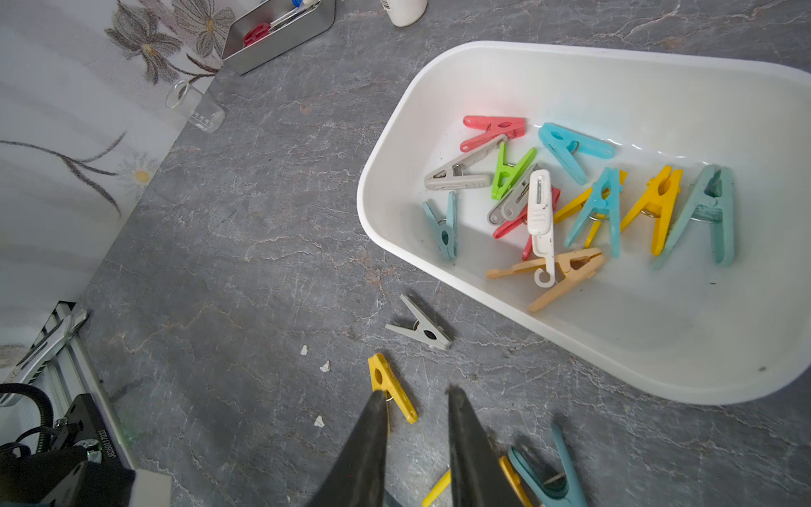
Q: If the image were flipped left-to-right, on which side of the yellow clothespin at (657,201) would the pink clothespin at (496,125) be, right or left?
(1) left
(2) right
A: (2)
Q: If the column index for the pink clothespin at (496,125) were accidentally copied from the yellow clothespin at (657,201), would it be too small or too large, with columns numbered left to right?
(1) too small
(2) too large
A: (2)
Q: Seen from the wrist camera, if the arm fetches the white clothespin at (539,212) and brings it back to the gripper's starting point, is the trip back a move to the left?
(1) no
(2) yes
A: (2)
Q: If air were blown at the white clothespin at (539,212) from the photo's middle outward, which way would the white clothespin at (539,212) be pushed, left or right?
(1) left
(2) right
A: (2)
